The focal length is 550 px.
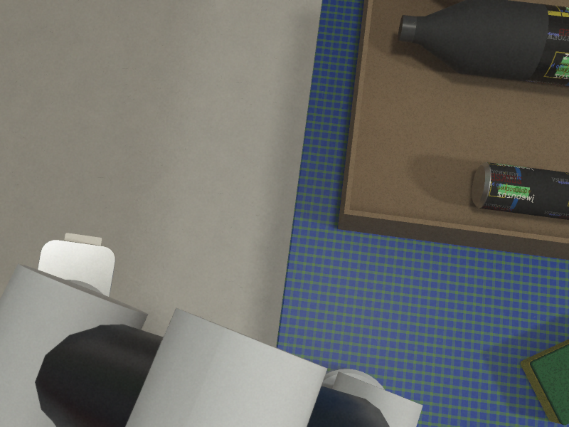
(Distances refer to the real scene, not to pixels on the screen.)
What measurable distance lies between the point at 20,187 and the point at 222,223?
612 mm

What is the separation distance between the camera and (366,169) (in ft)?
2.16

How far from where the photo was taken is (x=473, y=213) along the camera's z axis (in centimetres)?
64.5

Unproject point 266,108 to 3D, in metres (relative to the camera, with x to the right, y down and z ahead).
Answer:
(-0.056, -0.322, 1.678)

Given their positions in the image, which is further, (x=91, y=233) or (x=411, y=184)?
(x=91, y=233)

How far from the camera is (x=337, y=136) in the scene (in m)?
0.67

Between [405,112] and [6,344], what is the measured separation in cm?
53.8

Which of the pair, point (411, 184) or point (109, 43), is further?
point (109, 43)

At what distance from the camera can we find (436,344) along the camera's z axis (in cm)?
61.2

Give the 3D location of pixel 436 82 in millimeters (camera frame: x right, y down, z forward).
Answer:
(191, -164, 686)

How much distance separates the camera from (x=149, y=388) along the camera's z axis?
22.1 centimetres

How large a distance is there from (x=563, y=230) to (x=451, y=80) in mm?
226

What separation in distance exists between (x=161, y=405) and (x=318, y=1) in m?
1.74

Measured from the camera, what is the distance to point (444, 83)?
686mm

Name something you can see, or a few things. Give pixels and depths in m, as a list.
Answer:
- bottle (496,39): 0.611 m

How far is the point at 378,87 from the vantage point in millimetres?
685

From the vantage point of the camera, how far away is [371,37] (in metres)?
0.70

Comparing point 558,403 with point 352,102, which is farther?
point 352,102
